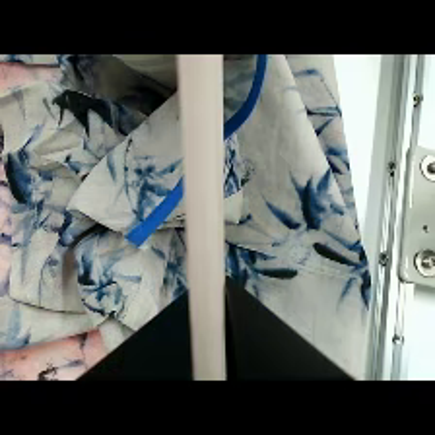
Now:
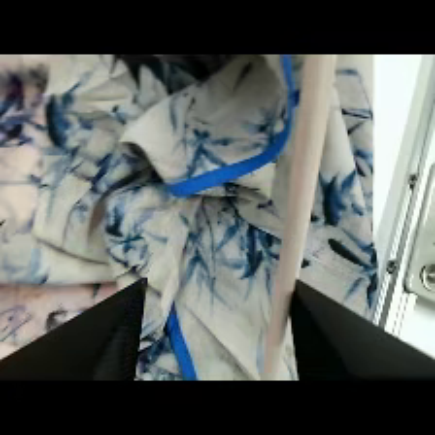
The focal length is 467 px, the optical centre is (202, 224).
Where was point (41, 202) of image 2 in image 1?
[14, 262]
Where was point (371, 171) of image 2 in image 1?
[348, 167]
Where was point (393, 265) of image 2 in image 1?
[385, 257]
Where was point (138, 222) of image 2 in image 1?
[108, 266]
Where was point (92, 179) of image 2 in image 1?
[59, 230]
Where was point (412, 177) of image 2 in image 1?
[391, 165]
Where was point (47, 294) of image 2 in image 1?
[34, 354]
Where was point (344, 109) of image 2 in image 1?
[310, 110]
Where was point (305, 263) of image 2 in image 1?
[293, 272]
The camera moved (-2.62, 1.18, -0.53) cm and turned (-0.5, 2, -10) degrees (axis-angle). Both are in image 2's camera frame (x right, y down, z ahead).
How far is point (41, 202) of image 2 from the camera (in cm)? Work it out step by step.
In image 1: (14, 262)
Lens distortion: small
Corrected for the turn = (14, 262) rotated by (0.5, -2, 10) degrees = (-9, 223)
Shift in x = -9 - 41 = -50 px
Pixels from centre = -9 - 202 = -211 px
Depth = (focal length * move right - pixels from centre * move ahead) / shift = (467 * (-2.62) - (-211) * (-0.53)) / (-50) = (-1223.54 - 111.83) / (-50) = -1335.37 / (-50) = 26.7 cm
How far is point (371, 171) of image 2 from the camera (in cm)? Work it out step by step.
In image 1: (348, 167)
Lens distortion: small
Corrected for the turn = (348, 167) rotated by (0.5, -2, 10) degrees = (338, 188)
Shift in x = 338 - 371 = -33 px
Pixels from centre = 338 - 202 = 136 px
Depth = (focal length * move right - pixels from centre * move ahead) / shift = (467 * (-2.62) - 136 * (-0.53)) / (-33) = (-1223.54 - (-72.08)) / (-33) = -1151.46 / (-33) = 34.9 cm
